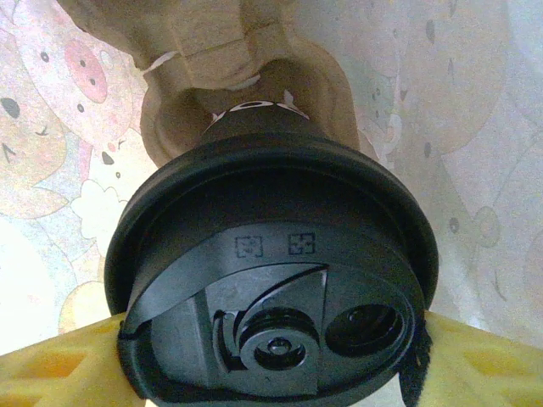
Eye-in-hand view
Input: Please report the distance between the lens and pixel (198, 276). Round it.
Output: 3 in
Input: How far back from the lens is pixel (334, 357)? Round it.
Output: 3 in
Input: How do pixel (82, 58) and pixel (148, 344) compare, which is closer to the camera?
Output: pixel (148, 344)
Input: camera to pixel (216, 238) distance pls
Round it.
Output: 3 in
